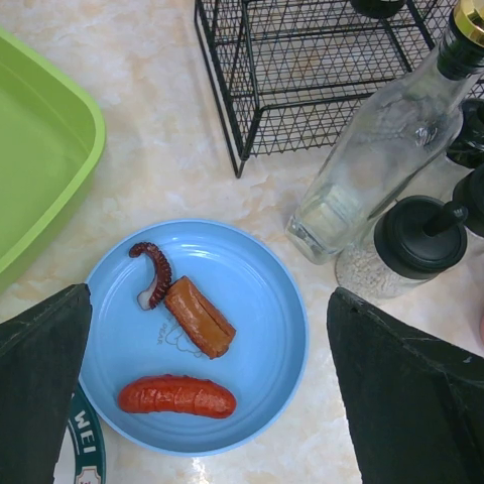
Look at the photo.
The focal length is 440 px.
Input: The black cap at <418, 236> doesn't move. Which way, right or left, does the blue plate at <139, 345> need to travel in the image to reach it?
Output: right
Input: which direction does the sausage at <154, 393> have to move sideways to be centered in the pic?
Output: right
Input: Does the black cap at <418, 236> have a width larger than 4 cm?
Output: yes
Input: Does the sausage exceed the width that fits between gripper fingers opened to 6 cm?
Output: no
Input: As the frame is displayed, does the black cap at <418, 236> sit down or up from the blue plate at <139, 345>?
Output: up
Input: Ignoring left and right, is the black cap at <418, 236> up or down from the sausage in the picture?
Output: up
